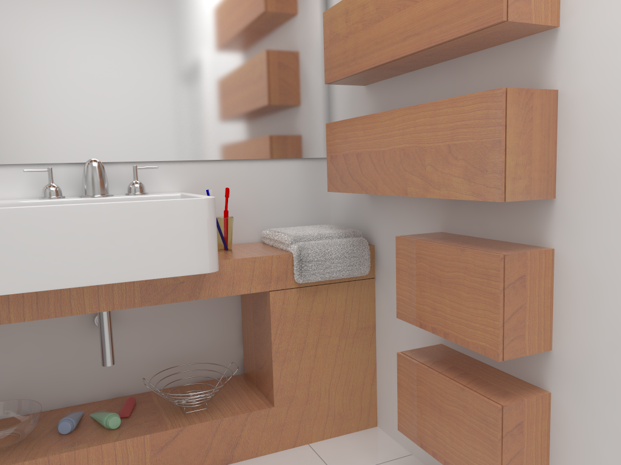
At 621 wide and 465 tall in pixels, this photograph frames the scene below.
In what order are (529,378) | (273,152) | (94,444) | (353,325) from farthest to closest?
1. (273,152)
2. (353,325)
3. (94,444)
4. (529,378)

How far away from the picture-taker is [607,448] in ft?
3.81

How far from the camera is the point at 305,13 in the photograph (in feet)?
7.10

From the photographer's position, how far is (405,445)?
1.90 m

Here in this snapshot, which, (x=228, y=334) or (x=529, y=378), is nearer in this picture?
(x=529, y=378)

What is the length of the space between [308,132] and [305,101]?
0.13 m

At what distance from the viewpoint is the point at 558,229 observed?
1234mm

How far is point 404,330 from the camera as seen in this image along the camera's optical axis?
185cm

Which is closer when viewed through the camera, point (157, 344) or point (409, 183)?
point (409, 183)

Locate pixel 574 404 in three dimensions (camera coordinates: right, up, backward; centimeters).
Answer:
(60, -40, -123)

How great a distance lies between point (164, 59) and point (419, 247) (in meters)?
1.18

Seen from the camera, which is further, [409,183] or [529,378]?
[409,183]

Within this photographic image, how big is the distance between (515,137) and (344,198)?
1.06m

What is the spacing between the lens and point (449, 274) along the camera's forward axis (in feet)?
4.42

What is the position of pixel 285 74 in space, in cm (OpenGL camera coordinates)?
(-10, 63, -215)

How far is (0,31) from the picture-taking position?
174 centimetres

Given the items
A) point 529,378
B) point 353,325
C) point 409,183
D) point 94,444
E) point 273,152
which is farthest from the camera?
point 273,152

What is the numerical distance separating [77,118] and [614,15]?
162 cm

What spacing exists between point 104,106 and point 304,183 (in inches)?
32.2

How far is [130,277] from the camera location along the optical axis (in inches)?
57.6

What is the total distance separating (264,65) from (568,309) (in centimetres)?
144

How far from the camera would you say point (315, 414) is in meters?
1.96

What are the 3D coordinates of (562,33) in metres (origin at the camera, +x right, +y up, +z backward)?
(0.56, 0.44, -1.19)
